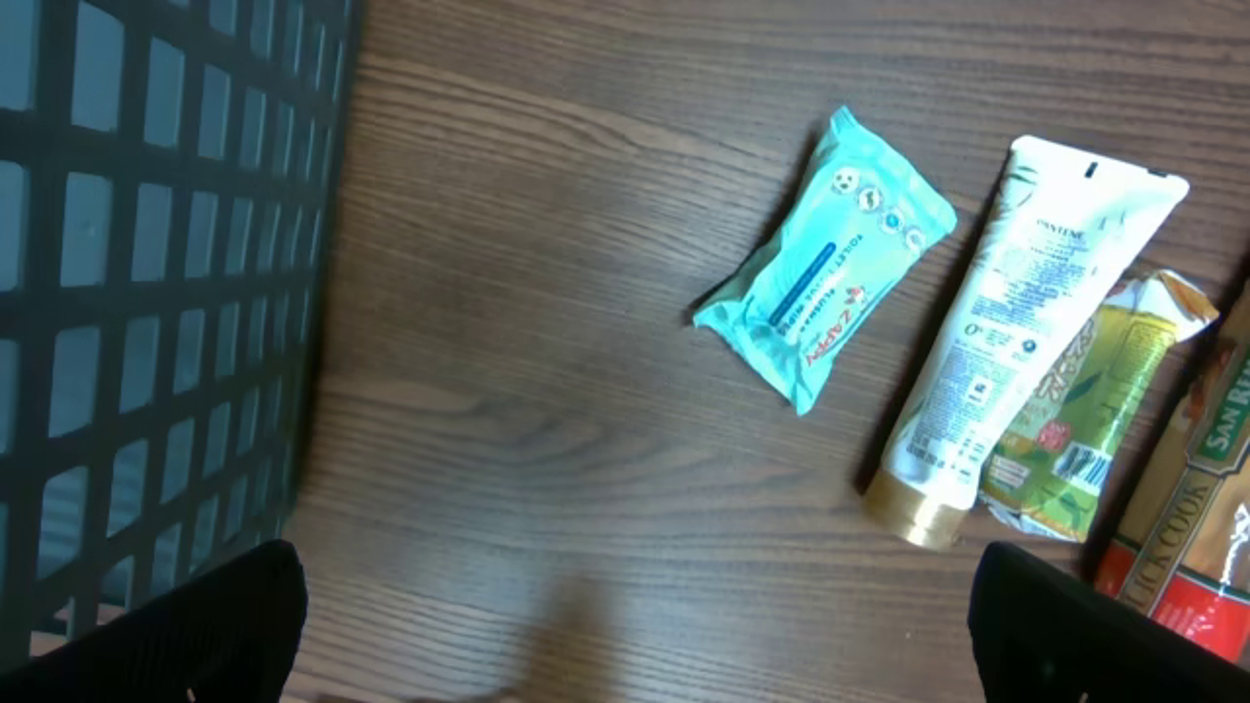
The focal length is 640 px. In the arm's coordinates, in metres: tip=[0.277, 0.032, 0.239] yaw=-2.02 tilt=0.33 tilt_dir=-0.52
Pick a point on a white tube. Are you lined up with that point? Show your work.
White tube: pixel (1083, 206)
Going straight down, the gripper lands at: (614, 356)
Error right in the image ≈ 0.229 m
Error up in the image ≈ 0.082 m
Image right, in the arm's axes = (cos(yaw), sin(yaw)) = (cos(-2.02), sin(-2.02)) = (-0.434, -0.901)
Image up, in the arm's axes = (-sin(yaw), cos(yaw)) = (0.901, -0.434)
Move = error right * image right + error up * image up = 0.229 * (-0.434, -0.901) + 0.082 * (0.901, -0.434) = (-0.026, -0.242) m
New position = tip + move = (0.277, 0.032) + (-0.026, -0.242) = (0.251, -0.210) m
Distance to move = sqrt((-0.026)^2 + (-0.242)^2) = 0.243 m
Lined up (within 0.02 m)? 0.243 >= 0.02, so no
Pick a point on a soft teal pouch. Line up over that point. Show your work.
Soft teal pouch: pixel (788, 311)
Going straight down, the gripper lands at: (614, 356)
Error right in the image ≈ 0.084 m
Error up in the image ≈ 0.027 m
Image right, in the arm's axes = (cos(yaw), sin(yaw)) = (cos(-2.02), sin(-2.02)) = (-0.434, -0.901)
Image up, in the arm's axes = (-sin(yaw), cos(yaw)) = (0.901, -0.434)
Move = error right * image right + error up * image up = 0.084 * (-0.434, -0.901) + 0.027 * (0.901, -0.434) = (-0.012, -0.087) m
New position = tip + move = (0.277, 0.032) + (-0.012, -0.087) = (0.265, -0.055) m
Distance to move = sqrt((-0.012)^2 + (-0.087)^2) = 0.088 m
Lined up already (within 0.02 m)? 0.088 >= 0.02, so no
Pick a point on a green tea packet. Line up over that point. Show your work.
Green tea packet: pixel (1043, 477)
Going straight down, the gripper lands at: (614, 356)
Error right in the image ≈ 0.208 m
Error up in the image ≈ -0.050 m
Image right, in the arm's axes = (cos(yaw), sin(yaw)) = (cos(-2.02), sin(-2.02)) = (-0.434, -0.901)
Image up, in the arm's axes = (-sin(yaw), cos(yaw)) = (0.901, -0.434)
Move = error right * image right + error up * image up = 0.208 * (-0.434, -0.901) + (-0.050) * (0.901, -0.434) = (-0.135, -0.166) m
New position = tip + move = (0.277, 0.032) + (-0.135, -0.166) = (0.142, -0.134) m
Distance to move = sqrt((-0.135)^2 + (-0.166)^2) = 0.214 m
Lined up already (within 0.02 m)? 0.214 >= 0.02, so no
